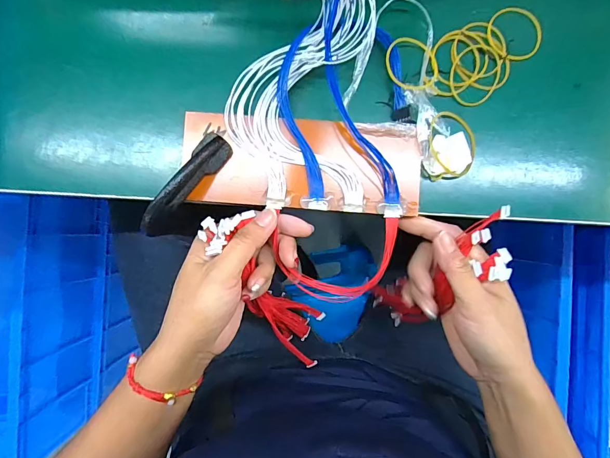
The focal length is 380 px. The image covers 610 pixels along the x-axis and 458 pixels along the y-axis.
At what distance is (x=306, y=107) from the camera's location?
32.5 cm

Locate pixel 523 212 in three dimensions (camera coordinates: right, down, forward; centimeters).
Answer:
(18.3, -1.4, 31.4)

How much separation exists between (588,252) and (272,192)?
640 millimetres

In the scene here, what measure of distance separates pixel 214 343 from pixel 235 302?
40mm

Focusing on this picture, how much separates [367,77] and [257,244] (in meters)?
0.165

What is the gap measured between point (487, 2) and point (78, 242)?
793mm

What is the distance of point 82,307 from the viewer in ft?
2.625

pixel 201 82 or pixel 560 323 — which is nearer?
pixel 201 82

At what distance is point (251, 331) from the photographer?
0.456m

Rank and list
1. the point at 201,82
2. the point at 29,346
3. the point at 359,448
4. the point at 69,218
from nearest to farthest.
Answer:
the point at 359,448 < the point at 201,82 < the point at 29,346 < the point at 69,218

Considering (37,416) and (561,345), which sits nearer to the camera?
(561,345)

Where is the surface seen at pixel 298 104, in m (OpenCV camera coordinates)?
(-0.005, -0.105, 0.324)

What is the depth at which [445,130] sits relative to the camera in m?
0.305

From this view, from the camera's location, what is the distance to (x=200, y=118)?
316 millimetres

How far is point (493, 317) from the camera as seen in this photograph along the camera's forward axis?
0.285 metres

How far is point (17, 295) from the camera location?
0.624m

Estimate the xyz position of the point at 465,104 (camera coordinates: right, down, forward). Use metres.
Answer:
(0.133, -0.103, 0.314)

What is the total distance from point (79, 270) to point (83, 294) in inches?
2.08

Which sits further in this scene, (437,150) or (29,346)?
(29,346)

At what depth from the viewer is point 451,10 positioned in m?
0.317

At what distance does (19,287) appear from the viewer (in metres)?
0.627

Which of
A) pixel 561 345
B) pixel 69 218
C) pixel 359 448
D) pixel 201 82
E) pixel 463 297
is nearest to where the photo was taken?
pixel 359 448

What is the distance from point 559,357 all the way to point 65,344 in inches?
34.83
